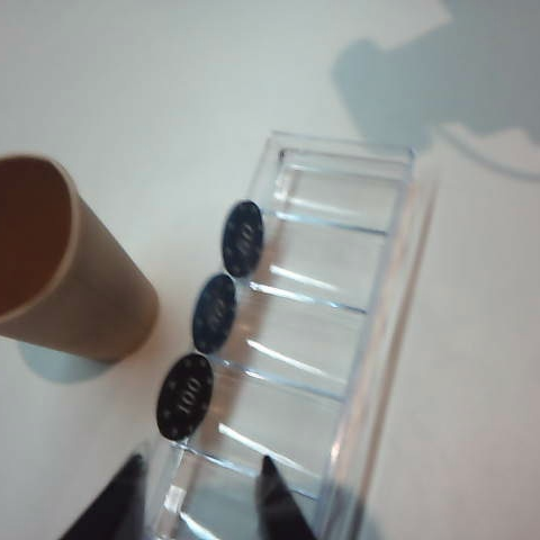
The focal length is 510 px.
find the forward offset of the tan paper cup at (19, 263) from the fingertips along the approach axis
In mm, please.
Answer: About 141 mm, forward only.
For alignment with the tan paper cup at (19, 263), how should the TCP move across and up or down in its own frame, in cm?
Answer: Move the gripper 9.7 cm left and 3.1 cm down.
